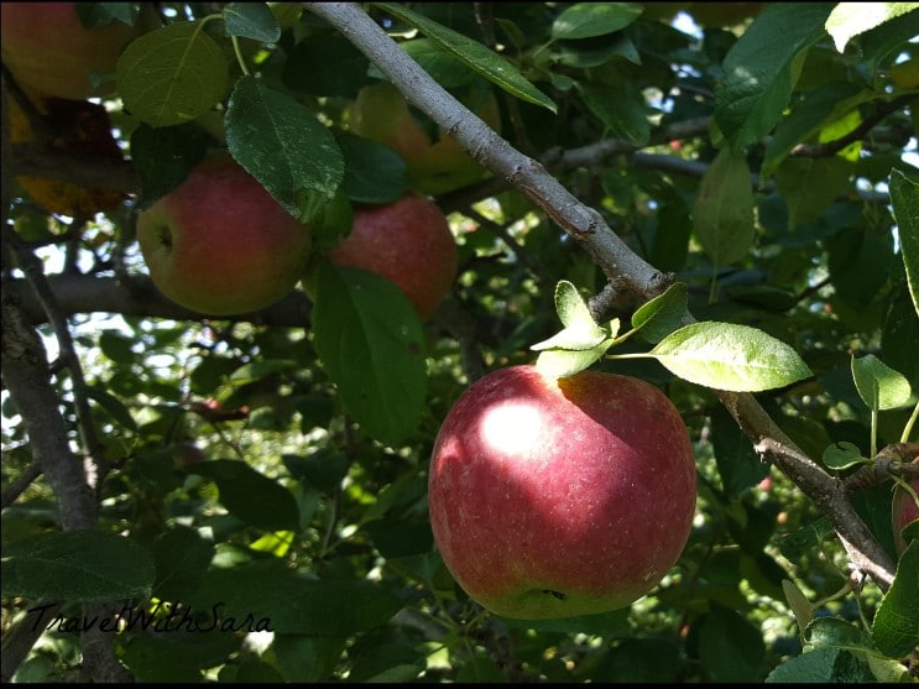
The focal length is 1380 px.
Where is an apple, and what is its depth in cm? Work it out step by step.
Pixel: (562, 491)
Opposite edges: (432, 515), (693, 466)
Span in pixels = sqrt((693 - 432)^2 + (515 - 466)^2) = 266 px
Real span: about 7.9 cm
Depth = focal length * real span / span in pixels = 1380 * 7.9 / 266 = 41.0 cm
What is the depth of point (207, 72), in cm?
50.5
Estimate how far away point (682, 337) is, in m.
0.379
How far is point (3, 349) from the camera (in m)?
0.537
